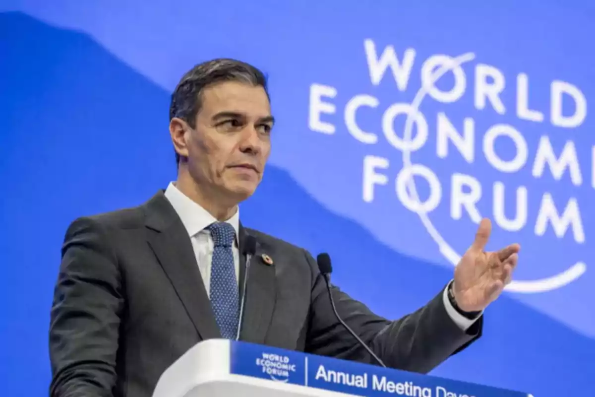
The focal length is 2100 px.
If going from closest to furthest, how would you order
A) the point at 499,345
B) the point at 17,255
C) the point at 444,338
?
the point at 444,338 < the point at 17,255 < the point at 499,345

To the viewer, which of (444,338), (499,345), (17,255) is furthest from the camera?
(499,345)

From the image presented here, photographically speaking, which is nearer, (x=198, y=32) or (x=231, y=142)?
(x=231, y=142)

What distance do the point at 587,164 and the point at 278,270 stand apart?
8.78ft

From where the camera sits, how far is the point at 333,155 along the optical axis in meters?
6.93

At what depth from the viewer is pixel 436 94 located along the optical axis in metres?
7.34

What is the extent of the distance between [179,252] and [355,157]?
82.4 inches

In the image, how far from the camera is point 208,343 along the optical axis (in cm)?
314

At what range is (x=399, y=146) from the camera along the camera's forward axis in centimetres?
711

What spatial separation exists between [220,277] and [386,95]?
231 centimetres

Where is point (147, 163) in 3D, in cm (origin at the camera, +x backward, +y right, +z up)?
(-642, -46, 11)

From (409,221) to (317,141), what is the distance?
1.41 ft

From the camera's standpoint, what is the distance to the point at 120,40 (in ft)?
21.4

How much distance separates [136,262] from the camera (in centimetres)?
480

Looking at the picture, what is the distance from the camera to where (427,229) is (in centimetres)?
706

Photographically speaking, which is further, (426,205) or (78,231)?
(426,205)

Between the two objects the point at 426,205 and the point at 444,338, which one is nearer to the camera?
the point at 444,338

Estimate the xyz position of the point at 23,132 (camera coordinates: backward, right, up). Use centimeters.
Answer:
(-621, -81, 19)

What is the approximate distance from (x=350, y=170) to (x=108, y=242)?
2218mm

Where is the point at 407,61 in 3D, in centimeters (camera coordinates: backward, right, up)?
(-733, 38, 48)

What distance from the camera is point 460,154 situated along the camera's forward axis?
7.27m

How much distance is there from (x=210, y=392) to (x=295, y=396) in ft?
0.50

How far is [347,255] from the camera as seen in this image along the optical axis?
6.81m
